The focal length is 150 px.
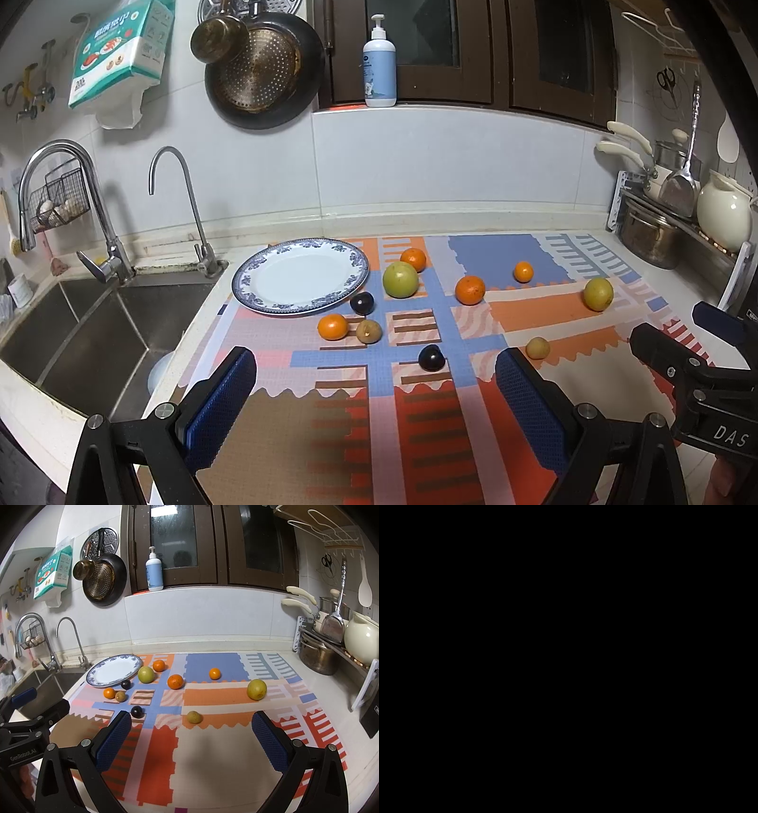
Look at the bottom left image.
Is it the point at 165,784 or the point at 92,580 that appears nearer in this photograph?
the point at 165,784

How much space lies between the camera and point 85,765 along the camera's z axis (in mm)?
45

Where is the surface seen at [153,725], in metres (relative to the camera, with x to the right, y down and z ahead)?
(-0.078, 0.117, 0.276)

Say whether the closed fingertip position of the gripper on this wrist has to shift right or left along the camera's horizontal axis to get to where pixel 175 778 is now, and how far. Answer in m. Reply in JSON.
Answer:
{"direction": "left", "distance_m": 0.027}

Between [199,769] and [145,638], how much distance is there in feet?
1.672

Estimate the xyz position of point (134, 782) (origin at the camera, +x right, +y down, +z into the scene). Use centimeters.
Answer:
(-9.2, 18.3, 16.6)

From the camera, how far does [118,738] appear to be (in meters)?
0.082

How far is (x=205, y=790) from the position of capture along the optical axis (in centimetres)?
15.8

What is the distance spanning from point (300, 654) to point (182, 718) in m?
0.519

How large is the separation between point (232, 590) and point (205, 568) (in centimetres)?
14.3

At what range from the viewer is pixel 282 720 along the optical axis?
254 mm

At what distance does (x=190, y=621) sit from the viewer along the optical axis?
52.7 cm

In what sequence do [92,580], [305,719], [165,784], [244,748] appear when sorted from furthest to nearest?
[92,580], [305,719], [244,748], [165,784]

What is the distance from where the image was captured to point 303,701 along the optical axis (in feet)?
0.940

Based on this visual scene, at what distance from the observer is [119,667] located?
1.612 feet

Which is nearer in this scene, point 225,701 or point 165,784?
point 165,784

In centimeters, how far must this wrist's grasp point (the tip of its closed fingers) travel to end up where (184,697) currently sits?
22.2

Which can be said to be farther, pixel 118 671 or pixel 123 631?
pixel 123 631

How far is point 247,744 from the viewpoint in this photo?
0.224 m

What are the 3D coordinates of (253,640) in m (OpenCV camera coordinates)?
(0.247, -0.109, 0.538)

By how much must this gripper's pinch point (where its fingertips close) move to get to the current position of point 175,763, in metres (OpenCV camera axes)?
(-0.029, 0.120, 0.075)

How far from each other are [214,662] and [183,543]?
49.3 cm

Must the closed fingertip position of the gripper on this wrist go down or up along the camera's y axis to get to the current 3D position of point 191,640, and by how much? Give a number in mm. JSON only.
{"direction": "up", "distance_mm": 142}

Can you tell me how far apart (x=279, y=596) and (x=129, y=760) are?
26.88 inches

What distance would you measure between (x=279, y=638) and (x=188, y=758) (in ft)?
1.886

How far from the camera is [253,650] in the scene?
55.5 centimetres

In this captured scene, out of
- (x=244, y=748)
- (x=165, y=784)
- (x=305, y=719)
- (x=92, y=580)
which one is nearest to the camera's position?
(x=165, y=784)
